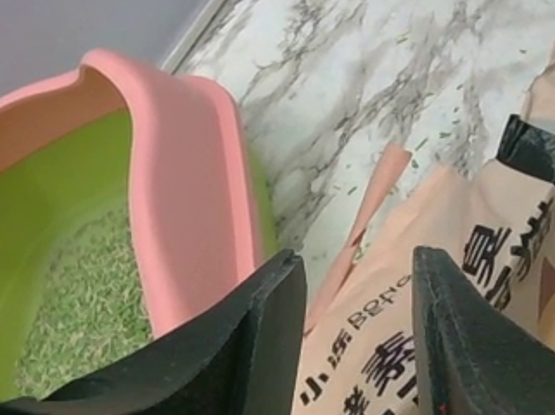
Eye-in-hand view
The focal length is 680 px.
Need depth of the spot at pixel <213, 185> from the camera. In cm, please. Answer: Depth: 42.1 centimetres.
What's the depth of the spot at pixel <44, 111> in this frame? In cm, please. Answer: I'd say 50.6 centimetres.
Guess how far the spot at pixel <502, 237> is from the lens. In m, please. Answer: It's roughly 0.232 metres from the lens.
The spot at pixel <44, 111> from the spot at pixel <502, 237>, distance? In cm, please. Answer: Just about 37.3 centimetres.
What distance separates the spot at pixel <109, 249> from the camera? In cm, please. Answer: The depth is 58.1 centimetres.
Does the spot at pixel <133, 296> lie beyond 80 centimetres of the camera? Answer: No
